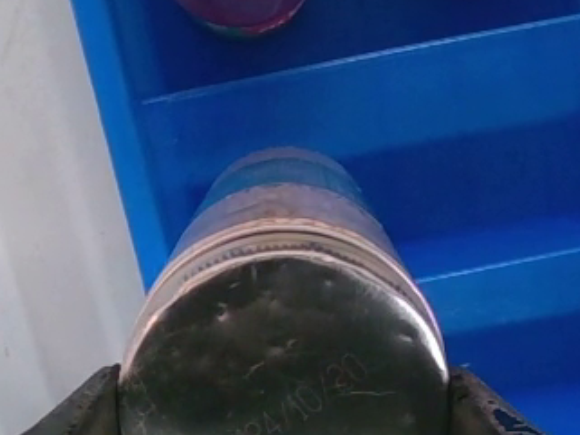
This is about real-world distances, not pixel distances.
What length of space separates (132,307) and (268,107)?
110 mm

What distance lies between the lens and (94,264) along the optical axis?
13.74 inches

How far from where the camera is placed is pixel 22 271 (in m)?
0.35

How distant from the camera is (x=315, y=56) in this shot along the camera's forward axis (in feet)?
1.09

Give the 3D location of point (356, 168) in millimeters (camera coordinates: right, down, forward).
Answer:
(29, -20, 340)

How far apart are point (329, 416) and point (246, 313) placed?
22mm

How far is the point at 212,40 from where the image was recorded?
1.057ft

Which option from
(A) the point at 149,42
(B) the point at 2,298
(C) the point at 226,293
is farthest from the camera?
(B) the point at 2,298

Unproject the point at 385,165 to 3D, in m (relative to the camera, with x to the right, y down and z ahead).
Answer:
(0.041, -0.022, 0.340)

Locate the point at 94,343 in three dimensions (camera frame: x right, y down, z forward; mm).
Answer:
(-90, 59, 356)

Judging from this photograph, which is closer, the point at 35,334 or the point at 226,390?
the point at 226,390

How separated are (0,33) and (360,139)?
157 mm

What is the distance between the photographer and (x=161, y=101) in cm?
27.4

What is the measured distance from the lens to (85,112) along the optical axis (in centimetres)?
33.8

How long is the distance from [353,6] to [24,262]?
0.18m

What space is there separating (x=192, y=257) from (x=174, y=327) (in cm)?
1.4

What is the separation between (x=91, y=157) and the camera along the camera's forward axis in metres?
0.34

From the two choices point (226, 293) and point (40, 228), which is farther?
point (40, 228)

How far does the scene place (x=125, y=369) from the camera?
12.7 centimetres

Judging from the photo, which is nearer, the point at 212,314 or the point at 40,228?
the point at 212,314

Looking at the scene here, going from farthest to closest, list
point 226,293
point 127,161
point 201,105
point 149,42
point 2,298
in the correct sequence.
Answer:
1. point 2,298
2. point 201,105
3. point 149,42
4. point 127,161
5. point 226,293

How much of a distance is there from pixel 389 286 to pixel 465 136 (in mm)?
227

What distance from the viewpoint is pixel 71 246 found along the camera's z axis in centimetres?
34.7
